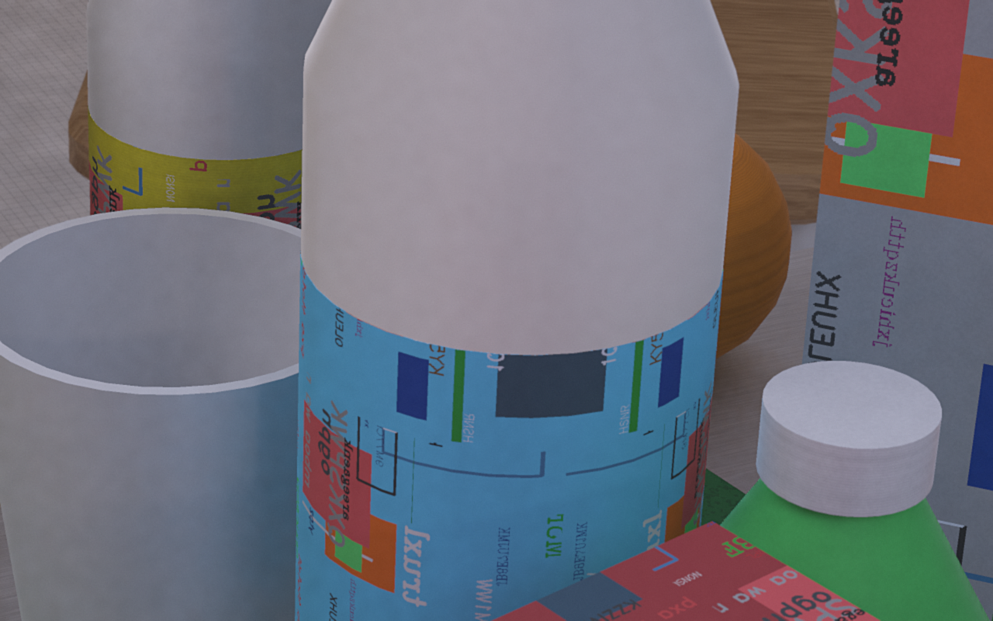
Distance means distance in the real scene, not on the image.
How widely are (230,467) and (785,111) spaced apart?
1.11 m

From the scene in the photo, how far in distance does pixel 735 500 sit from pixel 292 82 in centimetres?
17.9

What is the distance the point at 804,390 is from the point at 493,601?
0.07 m

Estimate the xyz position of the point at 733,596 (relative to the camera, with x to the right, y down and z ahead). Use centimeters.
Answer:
(3.7, 4.4, 46.0)

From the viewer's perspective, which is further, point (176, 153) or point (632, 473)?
point (176, 153)

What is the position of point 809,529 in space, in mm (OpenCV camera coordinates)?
(52, 36, 495)

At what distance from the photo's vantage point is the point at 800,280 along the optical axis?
86.7cm

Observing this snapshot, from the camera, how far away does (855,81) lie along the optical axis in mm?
583

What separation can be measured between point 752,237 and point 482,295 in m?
0.29

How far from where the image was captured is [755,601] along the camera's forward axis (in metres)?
0.46

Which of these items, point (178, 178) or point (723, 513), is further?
point (723, 513)

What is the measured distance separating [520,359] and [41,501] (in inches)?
5.55

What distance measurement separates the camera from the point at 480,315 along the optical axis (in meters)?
0.50

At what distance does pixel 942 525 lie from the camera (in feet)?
2.03

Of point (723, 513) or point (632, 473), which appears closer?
point (632, 473)

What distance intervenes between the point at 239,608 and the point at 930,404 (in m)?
0.17

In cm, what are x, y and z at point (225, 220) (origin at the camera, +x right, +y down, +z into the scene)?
(-5.9, -2.0, 64.8)

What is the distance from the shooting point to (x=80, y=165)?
161.2cm

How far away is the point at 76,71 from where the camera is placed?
2.84m

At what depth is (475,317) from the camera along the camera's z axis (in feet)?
1.64

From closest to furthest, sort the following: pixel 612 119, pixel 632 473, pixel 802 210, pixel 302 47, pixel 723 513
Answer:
pixel 612 119, pixel 632 473, pixel 302 47, pixel 723 513, pixel 802 210

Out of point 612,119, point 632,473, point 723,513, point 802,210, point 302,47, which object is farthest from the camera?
point 802,210

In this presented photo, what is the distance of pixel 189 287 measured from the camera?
654 millimetres
